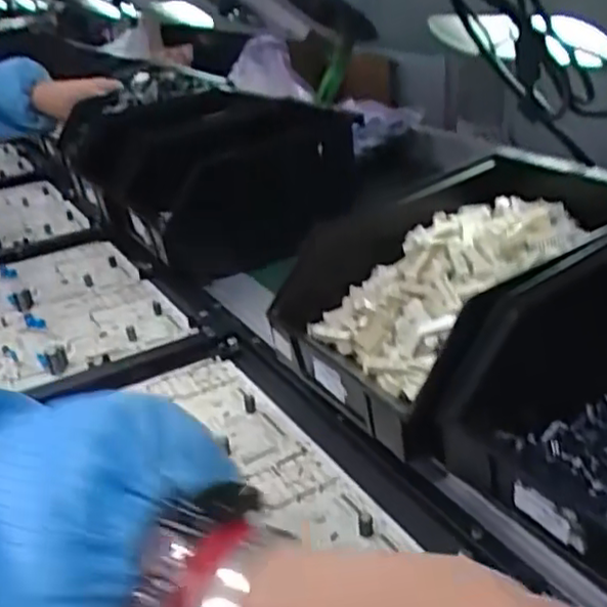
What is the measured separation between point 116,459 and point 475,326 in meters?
0.20

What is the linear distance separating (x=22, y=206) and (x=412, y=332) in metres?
0.76

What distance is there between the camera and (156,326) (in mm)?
634

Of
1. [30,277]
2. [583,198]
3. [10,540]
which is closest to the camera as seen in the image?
[10,540]

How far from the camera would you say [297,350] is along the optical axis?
0.45m

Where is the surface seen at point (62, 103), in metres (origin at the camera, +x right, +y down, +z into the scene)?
(-0.381, -0.314, 1.100)

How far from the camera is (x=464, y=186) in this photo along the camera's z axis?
52.5 cm

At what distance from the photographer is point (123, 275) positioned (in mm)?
751

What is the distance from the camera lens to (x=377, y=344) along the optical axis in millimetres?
452

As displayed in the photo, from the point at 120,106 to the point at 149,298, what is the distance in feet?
1.29

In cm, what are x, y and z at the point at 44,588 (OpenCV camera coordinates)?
(-7.9, 8.7, 20.2)

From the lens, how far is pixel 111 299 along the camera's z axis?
699 millimetres

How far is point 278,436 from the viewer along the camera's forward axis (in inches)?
18.25

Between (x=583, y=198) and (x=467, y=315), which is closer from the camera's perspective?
(x=467, y=315)

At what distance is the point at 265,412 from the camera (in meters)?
0.49

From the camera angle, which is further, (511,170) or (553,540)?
(511,170)

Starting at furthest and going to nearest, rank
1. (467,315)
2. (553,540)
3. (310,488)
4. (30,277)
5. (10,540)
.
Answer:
(30,277)
(310,488)
(467,315)
(553,540)
(10,540)

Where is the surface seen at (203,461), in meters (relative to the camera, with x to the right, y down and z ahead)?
(-0.039, 0.062, 0.263)

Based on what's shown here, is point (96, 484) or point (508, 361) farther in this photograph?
point (508, 361)

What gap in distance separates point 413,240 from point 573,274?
0.14m

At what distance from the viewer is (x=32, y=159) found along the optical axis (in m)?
1.22

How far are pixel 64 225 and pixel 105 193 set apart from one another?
0.15 meters

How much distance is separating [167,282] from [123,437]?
0.51 metres
